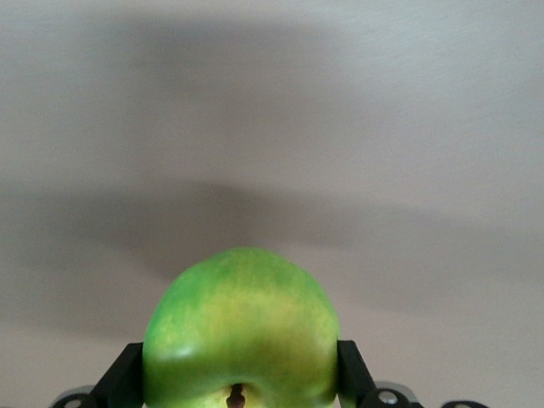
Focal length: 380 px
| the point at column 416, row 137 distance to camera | 229 mm. |
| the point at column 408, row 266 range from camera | 263 mm. |
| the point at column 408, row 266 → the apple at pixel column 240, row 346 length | 175 mm. |
